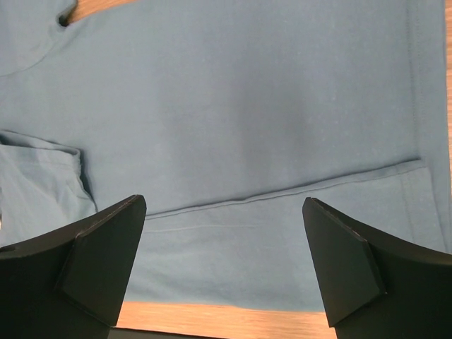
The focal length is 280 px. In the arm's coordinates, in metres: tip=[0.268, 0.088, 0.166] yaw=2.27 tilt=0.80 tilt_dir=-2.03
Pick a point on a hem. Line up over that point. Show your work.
Hem: pixel (282, 193)
Where the gripper would land: (278, 166)
Gap right in the picture ≈ 0.005 m
Gap up in the picture ≈ -0.029 m
Picture right, in the arm's axes = (cos(yaw), sin(yaw)) = (cos(2.27), sin(2.27)) = (-0.644, 0.765)
Picture up, in the arm's axes = (-sin(yaw), cos(yaw)) = (-0.765, -0.644)
Move = gap right × picture right + gap up × picture up = 0.005 × (-0.644, 0.765) + (-0.029) × (-0.765, -0.644) = (0.019, 0.023) m
Target = tip + move = (0.268, 0.088) + (0.019, 0.023) = (0.287, 0.111) m
Distance to move = √(0.019² + 0.023²) = 0.030 m
Lined up before moving (within 0.02 m)? 0.030 ≥ 0.02, so no
